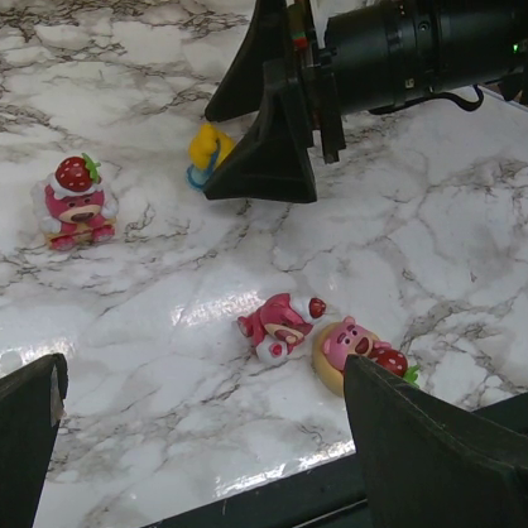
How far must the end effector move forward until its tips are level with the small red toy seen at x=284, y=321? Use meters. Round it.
0.12

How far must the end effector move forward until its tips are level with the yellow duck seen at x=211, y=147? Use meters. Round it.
0.22

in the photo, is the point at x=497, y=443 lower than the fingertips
yes

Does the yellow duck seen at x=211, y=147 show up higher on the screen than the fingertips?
yes

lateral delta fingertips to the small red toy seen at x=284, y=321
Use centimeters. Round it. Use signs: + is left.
-5

